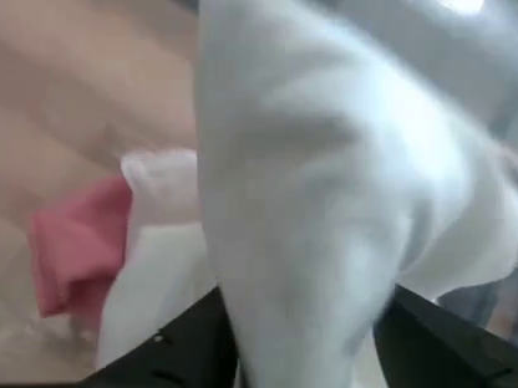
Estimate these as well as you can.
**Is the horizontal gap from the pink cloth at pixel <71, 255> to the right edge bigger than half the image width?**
yes

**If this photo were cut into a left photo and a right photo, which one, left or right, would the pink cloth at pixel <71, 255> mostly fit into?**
left

